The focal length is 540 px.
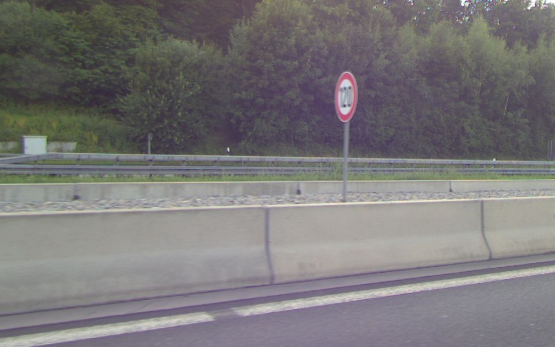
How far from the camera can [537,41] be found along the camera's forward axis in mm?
63254

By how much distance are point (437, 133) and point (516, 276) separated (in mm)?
45265

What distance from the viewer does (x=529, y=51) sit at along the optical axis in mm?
55259

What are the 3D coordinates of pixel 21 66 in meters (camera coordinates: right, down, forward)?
(-17.66, -7.17, 39.50)

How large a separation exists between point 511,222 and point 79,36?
41.6 m

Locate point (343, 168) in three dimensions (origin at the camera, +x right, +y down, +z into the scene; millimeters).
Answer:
(3171, -231, 25288)

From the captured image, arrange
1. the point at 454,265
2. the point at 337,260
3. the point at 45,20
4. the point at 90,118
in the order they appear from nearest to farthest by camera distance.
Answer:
the point at 337,260
the point at 454,265
the point at 90,118
the point at 45,20

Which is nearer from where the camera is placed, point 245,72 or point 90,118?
point 90,118

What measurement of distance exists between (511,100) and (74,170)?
50.4m

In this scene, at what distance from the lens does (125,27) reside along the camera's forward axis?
149 ft

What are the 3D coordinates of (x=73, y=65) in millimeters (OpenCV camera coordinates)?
(-15088, -7760, 42006)

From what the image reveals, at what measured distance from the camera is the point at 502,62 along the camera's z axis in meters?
56.0

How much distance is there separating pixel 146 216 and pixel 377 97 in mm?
42067

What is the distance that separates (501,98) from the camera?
182 feet

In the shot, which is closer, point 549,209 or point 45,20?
point 549,209

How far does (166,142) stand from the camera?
37.9 metres

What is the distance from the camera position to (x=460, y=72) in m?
48.6

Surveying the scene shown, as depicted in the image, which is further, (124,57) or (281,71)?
(124,57)

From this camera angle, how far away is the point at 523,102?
5500 cm

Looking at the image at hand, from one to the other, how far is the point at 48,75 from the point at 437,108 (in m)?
33.1

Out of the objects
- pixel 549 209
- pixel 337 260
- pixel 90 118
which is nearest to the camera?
pixel 337 260

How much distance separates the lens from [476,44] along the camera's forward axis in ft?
175

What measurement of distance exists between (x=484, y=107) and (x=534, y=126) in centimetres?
863
